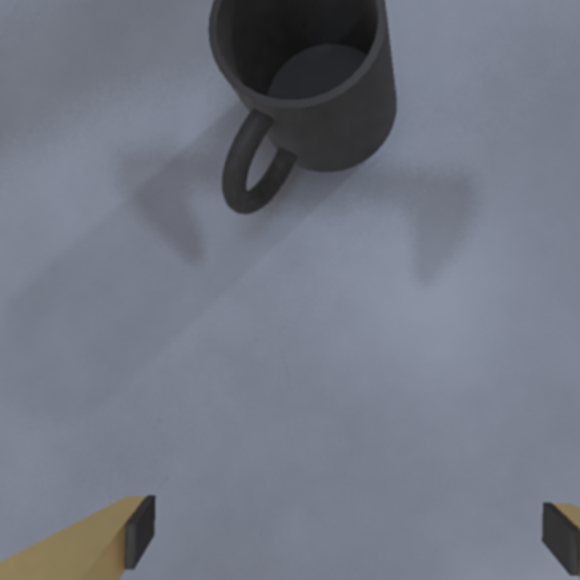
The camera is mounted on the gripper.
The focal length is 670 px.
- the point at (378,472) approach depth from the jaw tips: 141 mm
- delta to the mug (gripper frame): Left: 15 mm, up: 164 mm, forward: 170 mm
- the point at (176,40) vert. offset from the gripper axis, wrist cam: Up: 174 mm
